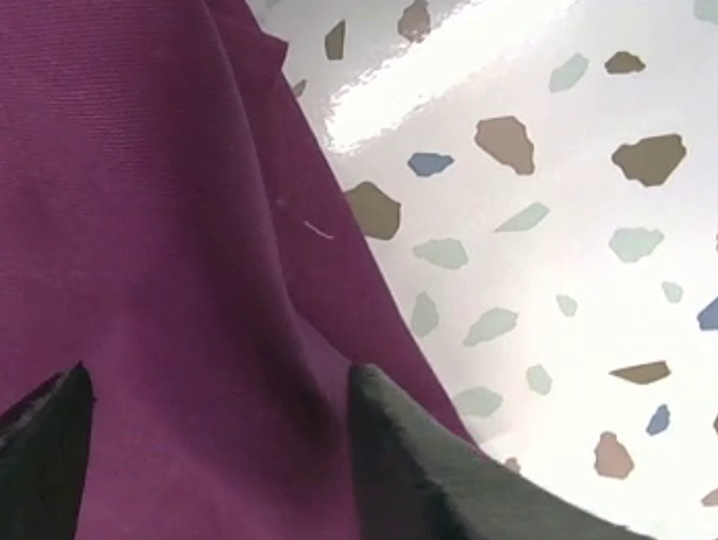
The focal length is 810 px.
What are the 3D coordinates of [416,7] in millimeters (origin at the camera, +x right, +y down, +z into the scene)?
(14, -66, 203)

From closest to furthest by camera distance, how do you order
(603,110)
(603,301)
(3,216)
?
(3,216), (603,110), (603,301)

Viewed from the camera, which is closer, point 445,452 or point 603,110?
point 445,452

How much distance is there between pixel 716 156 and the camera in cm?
23.2

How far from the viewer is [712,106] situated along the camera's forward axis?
0.226m

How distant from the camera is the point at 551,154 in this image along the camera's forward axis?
8.85 inches

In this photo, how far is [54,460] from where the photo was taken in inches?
4.53

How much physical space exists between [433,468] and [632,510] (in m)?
0.212

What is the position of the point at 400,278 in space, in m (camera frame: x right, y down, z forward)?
(0.011, 0.002, 0.235)

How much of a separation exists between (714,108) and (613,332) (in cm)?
7.0

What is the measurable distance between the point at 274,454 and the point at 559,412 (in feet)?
0.346

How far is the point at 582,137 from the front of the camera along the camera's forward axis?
0.735 ft

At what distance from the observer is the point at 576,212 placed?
0.234 m

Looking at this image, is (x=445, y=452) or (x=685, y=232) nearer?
(x=445, y=452)

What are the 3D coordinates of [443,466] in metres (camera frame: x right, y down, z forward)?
(0.010, 0.023, 0.098)

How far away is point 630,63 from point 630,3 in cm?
1.5

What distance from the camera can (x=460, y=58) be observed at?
0.210 m

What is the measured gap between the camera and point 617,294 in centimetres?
24.7

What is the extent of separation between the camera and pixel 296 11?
198 mm

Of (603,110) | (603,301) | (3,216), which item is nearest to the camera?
(3,216)

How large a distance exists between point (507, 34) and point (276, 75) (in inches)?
2.39

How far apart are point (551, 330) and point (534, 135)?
0.061 meters

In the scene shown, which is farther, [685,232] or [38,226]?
[685,232]
